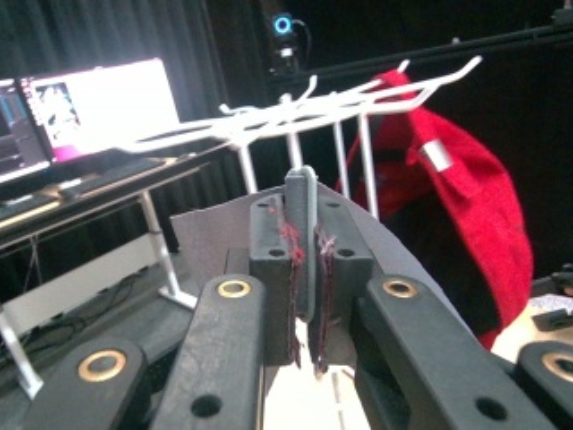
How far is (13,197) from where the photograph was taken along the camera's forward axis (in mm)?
1451

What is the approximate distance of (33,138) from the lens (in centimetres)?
143.5

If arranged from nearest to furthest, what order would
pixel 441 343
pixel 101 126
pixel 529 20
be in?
pixel 441 343
pixel 529 20
pixel 101 126

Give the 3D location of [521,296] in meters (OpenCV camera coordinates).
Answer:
(0.190, 0.066, 0.328)

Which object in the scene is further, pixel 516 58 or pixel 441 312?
pixel 516 58

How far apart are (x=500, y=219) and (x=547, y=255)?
1189mm

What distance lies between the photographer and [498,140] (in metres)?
1.268

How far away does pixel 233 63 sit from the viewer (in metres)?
1.587

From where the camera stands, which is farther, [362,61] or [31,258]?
[31,258]

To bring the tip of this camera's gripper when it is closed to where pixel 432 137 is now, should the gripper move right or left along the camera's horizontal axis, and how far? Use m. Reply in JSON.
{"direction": "right", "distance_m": 0.102}

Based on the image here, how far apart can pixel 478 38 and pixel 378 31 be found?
13.15 inches

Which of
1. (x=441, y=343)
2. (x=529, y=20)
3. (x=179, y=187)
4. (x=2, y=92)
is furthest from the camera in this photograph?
(x=179, y=187)

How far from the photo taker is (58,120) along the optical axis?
59.29 inches

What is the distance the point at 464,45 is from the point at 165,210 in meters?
1.892

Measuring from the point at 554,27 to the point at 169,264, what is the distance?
1.742 metres

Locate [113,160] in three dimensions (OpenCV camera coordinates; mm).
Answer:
(-832, -263, 1811)

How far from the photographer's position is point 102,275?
1739 millimetres

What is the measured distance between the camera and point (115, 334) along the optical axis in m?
1.815

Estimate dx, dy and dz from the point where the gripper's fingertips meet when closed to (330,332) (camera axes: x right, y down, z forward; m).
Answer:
(0.009, 0.018, -0.027)

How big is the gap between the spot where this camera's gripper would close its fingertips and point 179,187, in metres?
2.534

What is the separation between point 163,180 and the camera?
132.5 cm

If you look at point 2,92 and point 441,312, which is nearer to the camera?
point 441,312

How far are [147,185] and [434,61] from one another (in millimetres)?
1002

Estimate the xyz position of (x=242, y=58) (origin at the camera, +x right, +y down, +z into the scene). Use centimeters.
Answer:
(-18.4, -64.9, 160.0)

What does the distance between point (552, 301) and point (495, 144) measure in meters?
0.816

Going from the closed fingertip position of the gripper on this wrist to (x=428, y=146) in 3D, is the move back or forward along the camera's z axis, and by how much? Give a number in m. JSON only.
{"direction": "forward", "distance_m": 0.169}

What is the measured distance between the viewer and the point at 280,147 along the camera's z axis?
1.648m
